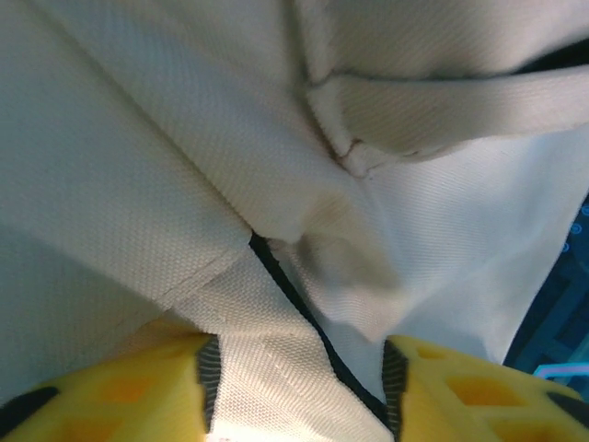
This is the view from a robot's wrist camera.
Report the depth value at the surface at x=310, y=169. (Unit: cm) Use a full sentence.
Measured from the camera, the surface at x=310, y=169 is 7.7 centimetres away.
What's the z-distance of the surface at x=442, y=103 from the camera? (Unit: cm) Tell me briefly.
The surface at x=442, y=103 sits 6.7 centimetres from the camera.
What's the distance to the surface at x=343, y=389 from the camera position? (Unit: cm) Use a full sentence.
Relative to the camera, the surface at x=343, y=389 sits at a depth of 10.1 centimetres.
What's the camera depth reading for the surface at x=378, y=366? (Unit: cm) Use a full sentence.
The z-distance from the camera to the surface at x=378, y=366 is 11.5 centimetres.
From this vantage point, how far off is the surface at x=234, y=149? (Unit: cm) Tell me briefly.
The depth at the surface at x=234, y=149 is 7.1 centimetres.
